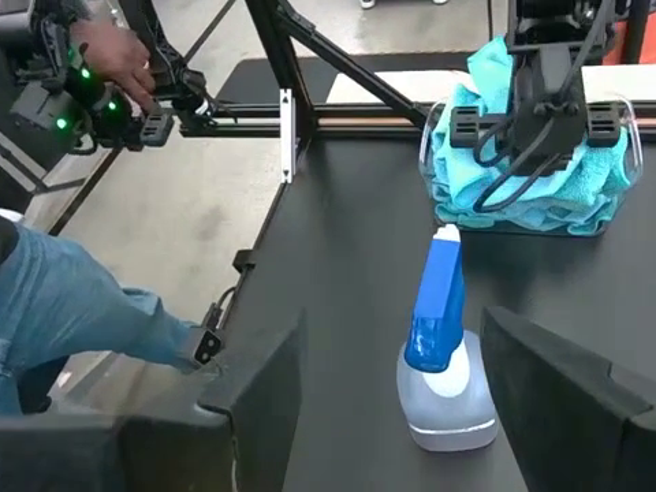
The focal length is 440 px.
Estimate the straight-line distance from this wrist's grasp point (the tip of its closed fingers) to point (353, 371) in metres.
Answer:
0.454

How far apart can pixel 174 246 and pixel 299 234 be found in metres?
1.403

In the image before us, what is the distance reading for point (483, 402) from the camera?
1.182 ft

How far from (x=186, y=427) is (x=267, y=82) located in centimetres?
270.4

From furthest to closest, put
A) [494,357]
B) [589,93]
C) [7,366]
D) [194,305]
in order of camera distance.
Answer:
[194,305], [7,366], [589,93], [494,357]

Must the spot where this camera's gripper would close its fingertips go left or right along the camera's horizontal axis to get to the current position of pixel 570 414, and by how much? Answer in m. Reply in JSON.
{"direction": "right", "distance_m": 0.021}

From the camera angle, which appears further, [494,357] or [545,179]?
[545,179]

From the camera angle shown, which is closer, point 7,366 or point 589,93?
point 589,93

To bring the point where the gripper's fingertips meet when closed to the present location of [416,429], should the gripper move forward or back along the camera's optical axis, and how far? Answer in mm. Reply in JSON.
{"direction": "forward", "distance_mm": 277}

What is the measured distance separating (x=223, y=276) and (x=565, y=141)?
153.6cm

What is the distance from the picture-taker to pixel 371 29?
2.640 meters

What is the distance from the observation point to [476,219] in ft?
1.924

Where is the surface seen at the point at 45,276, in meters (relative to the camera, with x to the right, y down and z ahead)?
(-0.535, 0.059, 0.874)

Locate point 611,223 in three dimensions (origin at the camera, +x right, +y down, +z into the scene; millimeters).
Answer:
(383, -31, 571)

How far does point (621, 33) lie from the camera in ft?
4.962

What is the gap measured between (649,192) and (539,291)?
0.229m

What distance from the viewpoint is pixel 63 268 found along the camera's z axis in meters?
0.913

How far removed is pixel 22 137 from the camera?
2365mm

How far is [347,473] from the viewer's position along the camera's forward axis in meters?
0.477

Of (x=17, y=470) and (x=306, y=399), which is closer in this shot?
(x=17, y=470)

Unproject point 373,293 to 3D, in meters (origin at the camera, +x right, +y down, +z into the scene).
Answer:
(0.063, 0.064, 0.599)

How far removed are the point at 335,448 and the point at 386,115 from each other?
1.819 ft

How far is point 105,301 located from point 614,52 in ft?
6.044

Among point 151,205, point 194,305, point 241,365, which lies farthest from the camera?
point 151,205

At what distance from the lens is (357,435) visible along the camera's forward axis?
0.497 meters

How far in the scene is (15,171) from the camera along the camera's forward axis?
2372 millimetres

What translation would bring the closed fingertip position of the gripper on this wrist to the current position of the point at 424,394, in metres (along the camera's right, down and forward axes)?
(0.063, 0.103, 0.253)
